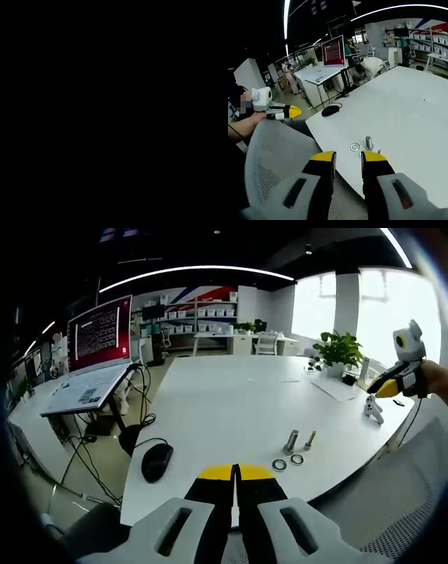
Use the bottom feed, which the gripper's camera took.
Question: Say the depth of the spot at pixel x=278, y=383. Answer in centimetres. Just the number.
Answer: 74.8

Question: How far is the potted plant at x=340, y=348 from where the picture was taken (centimetres)? Just the number.
Answer: 82.0

Question: Given 790 cm, is the spot at pixel x=189, y=334 nearer the camera than that? (Y/N)
Answer: Y.

Question: From the camera, how far is the smaller bolt at x=310, y=439 (centimetres)? Just the number.
Answer: 34.2

Question: How much is the distance from the black mouse at x=155, y=461 to the smaller bolt at x=310, y=439 (centimetres)? Just the number.
Answer: 38.4

